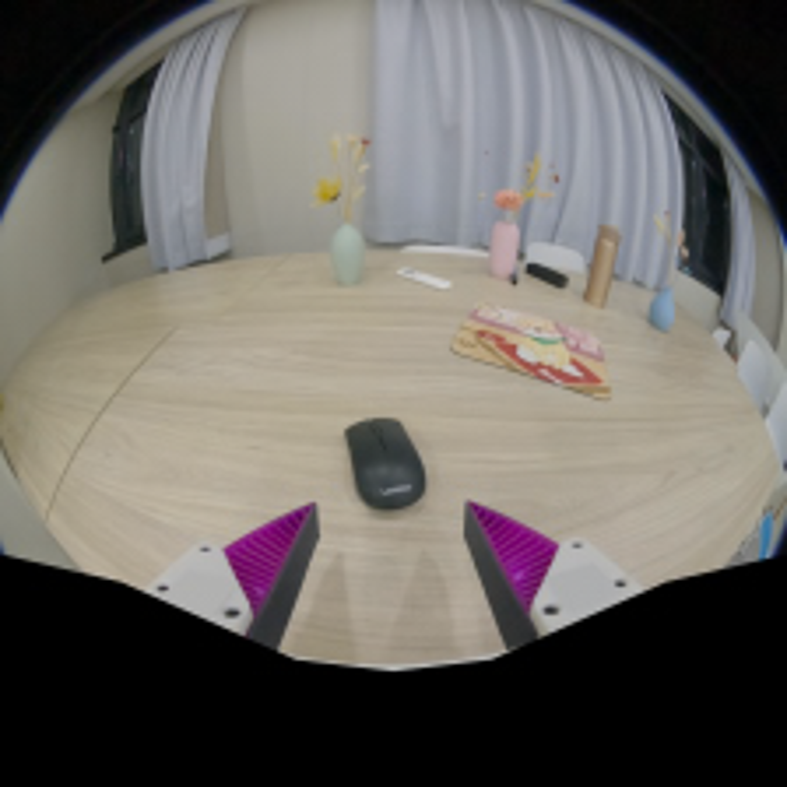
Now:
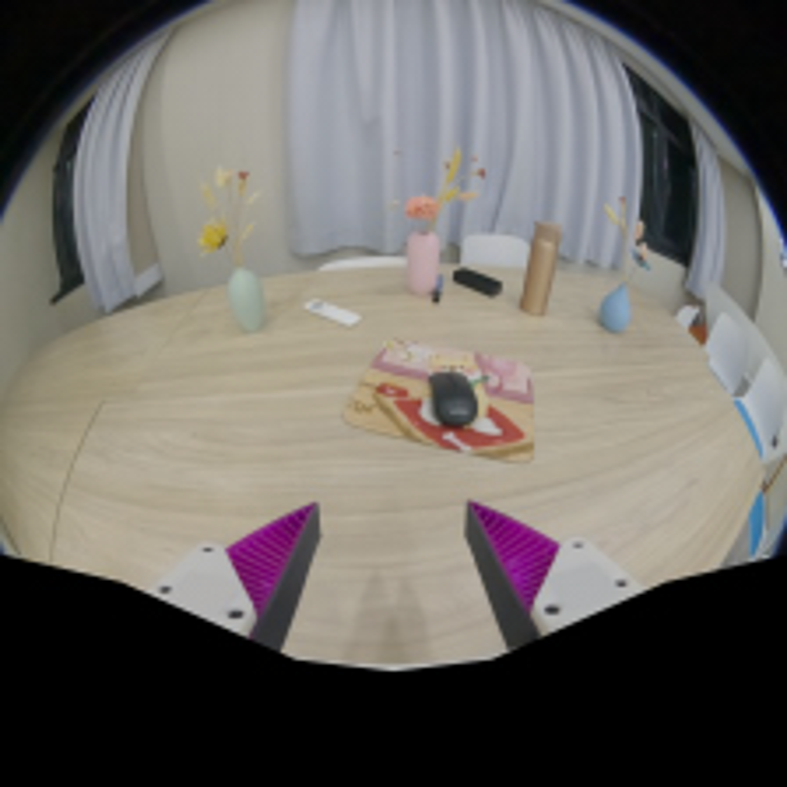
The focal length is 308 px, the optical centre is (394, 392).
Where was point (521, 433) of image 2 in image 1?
[599, 379]
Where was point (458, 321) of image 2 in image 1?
[535, 299]
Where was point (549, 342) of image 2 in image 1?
[611, 326]
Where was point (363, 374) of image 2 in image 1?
[462, 322]
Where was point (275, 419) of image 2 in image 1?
[385, 344]
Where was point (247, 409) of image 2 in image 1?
[354, 336]
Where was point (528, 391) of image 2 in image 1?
[600, 353]
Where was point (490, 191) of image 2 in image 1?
[552, 205]
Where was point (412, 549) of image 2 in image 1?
[526, 450]
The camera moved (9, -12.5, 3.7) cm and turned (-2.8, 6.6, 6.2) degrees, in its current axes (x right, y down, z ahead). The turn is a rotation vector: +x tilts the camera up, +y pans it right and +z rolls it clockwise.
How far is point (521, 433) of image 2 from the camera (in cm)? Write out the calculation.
Same point in image 1: (599, 379)
Lens distortion: too large to triangulate
Depth by eye ≈ 38.5 cm
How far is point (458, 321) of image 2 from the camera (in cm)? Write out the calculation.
Same point in image 1: (535, 299)
Lens distortion: too large to triangulate
Depth by eye ≈ 59.8 cm
